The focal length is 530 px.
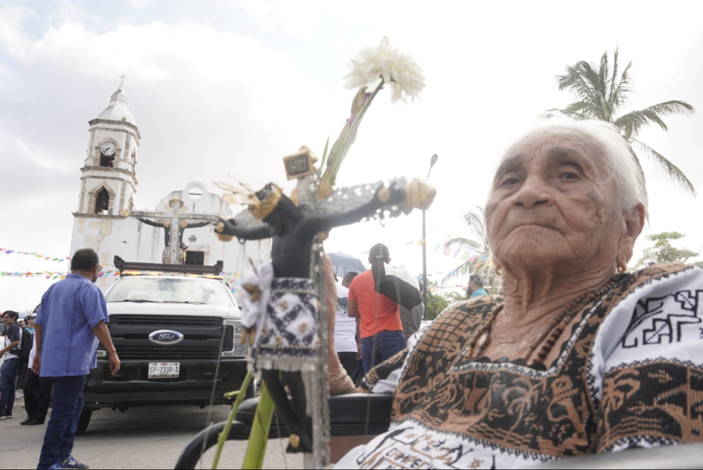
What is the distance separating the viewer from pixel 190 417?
7180 mm

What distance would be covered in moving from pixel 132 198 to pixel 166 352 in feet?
117

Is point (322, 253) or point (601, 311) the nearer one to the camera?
point (322, 253)

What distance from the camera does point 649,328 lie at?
1.25m

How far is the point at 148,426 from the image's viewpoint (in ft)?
20.7

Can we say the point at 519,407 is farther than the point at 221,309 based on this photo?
No

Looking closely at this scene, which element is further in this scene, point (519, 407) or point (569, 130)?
point (569, 130)

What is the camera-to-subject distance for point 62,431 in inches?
161

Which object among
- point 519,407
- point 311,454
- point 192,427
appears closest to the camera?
point 311,454

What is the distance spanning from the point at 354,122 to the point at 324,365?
0.56 meters

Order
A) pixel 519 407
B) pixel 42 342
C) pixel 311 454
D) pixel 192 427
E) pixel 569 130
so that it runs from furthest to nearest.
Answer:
pixel 192 427 → pixel 42 342 → pixel 569 130 → pixel 519 407 → pixel 311 454

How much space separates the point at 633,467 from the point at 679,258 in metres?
27.6

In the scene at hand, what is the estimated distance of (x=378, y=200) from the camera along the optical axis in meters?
1.06

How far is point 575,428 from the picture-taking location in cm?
119

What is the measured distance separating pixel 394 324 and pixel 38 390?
509cm

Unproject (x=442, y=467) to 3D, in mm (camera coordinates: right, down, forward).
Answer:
(228, 579, 1332)

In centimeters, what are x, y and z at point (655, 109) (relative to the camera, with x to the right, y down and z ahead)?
(980, -404, 1722)

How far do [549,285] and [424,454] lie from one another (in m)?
0.62

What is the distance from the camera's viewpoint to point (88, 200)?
120ft

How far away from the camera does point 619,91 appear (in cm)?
1833

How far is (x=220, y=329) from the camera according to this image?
6102 millimetres

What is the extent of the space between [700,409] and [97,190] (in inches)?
1599

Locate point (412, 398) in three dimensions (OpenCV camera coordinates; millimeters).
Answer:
(197, 522, 1709)
